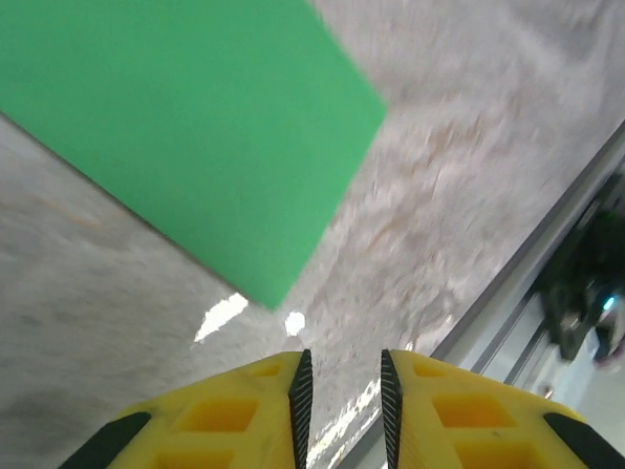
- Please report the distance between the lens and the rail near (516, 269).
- 248 millimetres
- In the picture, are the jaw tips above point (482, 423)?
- yes
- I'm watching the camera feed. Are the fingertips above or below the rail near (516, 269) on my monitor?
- below
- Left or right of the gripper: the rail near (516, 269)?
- right
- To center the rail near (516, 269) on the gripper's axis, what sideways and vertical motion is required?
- right by 103 millimetres; down by 63 millimetres
